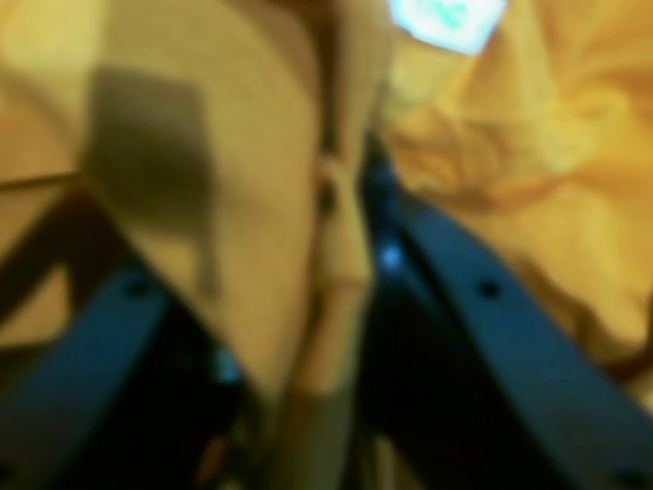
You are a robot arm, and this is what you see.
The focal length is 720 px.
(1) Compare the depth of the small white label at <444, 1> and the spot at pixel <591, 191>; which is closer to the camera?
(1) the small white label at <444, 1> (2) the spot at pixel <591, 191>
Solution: (1)
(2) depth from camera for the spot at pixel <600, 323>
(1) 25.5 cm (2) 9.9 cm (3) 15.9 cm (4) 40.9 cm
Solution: (3)
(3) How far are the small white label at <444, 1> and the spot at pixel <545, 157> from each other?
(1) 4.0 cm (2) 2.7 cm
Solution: (1)
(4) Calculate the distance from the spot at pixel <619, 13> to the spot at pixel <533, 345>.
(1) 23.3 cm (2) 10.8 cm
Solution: (2)
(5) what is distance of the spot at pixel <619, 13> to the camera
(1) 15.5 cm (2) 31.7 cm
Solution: (1)
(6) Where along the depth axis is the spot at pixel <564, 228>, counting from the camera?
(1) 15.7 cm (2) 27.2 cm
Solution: (1)
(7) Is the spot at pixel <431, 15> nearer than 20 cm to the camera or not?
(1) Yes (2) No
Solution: (1)
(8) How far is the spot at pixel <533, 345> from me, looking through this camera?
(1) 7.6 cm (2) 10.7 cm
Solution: (1)
